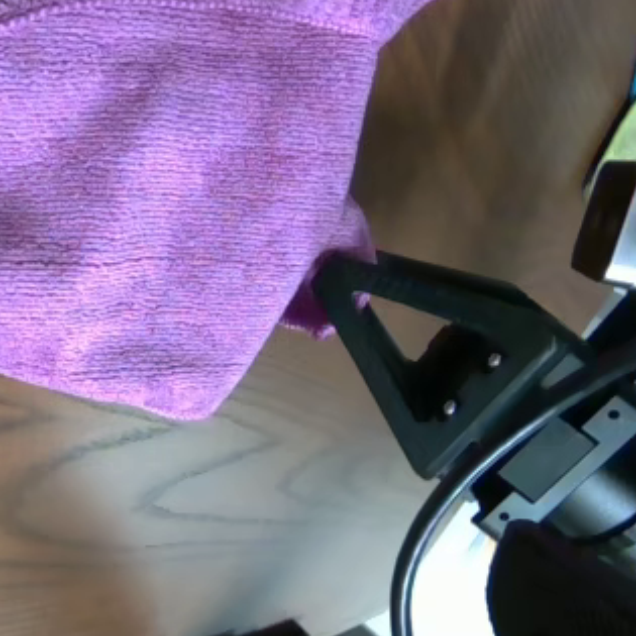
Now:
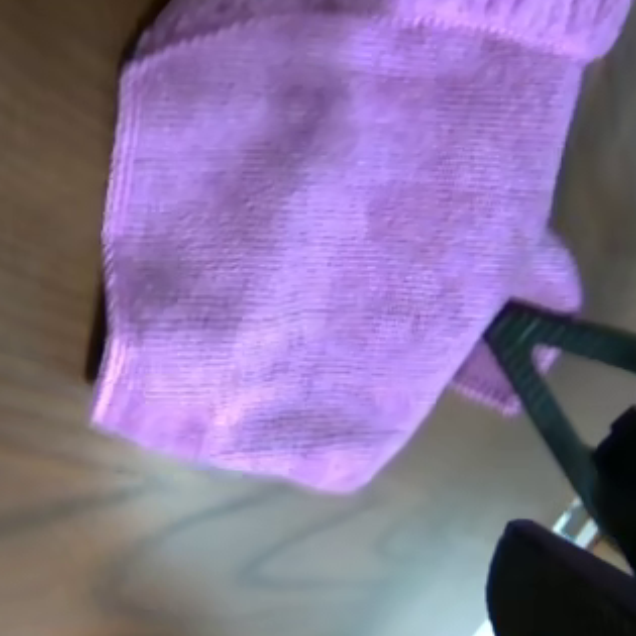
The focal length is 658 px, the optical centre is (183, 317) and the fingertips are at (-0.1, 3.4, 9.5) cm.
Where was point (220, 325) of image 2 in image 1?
[62, 267]
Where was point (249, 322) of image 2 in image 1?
[90, 265]
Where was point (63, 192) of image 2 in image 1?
out of view
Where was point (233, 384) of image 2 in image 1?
[78, 319]
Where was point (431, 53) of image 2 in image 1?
[252, 33]
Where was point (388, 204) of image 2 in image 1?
[220, 165]
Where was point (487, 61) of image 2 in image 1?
[300, 40]
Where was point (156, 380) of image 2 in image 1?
[5, 313]
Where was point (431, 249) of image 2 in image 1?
[258, 204]
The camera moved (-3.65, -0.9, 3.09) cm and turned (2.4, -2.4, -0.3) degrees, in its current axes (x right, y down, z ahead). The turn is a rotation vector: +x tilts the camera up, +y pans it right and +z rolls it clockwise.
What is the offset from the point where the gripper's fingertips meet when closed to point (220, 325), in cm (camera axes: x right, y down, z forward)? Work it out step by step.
Match in image 1: (62, 267)
Lens distortion: small
With the camera's turn undone = (62, 267) rotated by (-2.4, 2.4, 0.3) degrees = (91, 294)
Parallax in x = 91 - 220 = -129 px
Pixels from centre = 91 - 183 = -92 px
Depth = (focal length × move right - pixels from centre × move ahead) / parallax = (658 × (-3.65) - (-92) × 3.09) / (-129) = (-2401.7 - (-284.28)) / (-129) = -2117.42 / (-129) = 16.4 cm
Right of the camera = (x - centre x) × depth / focal length = (220 - 183) × 16.4 / 658 = 0.9 cm
Down from the camera = (y - centre y) × depth / focal length = (325 - 317) × 16.4 / 658 = 0.2 cm
From the fingertips = (right, down, depth) - fingertips = (0.9, 0.2, 16.4) - (-0.1, 3.4, 9.5) = (1.0, -3.2, 6.9) cm
Between the fingers? no
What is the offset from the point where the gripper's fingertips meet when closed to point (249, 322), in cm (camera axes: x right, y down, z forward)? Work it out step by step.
Match in image 1: (90, 265)
Lens distortion: small
With the camera's turn undone = (90, 265) rotated by (-2.4, 2.4, 0.3) degrees = (118, 292)
Parallax in x = 118 - 249 = -131 px
Pixels from centre = 118 - 183 = -65 px
Depth = (focal length × move right - pixels from centre × move ahead) / parallax = (658 × (-3.65) - (-65) × 3.09) / (-131) = (-2401.7 - (-200.85)) / (-131) = -2200.85 / (-131) = 16.8 cm
Right of the camera = (x - centre x) × depth / focal length = (249 - 183) × 16.8 / 658 = 1.7 cm
Down from the camera = (y - centre y) × depth / focal length = (322 - 317) × 16.8 / 658 = 0.1 cm
From the fingertips = (right, down, depth) - fingertips = (1.7, 0.1, 16.8) - (-0.1, 3.4, 9.5) = (1.8, -3.3, 7.3) cm
Between the fingers? no
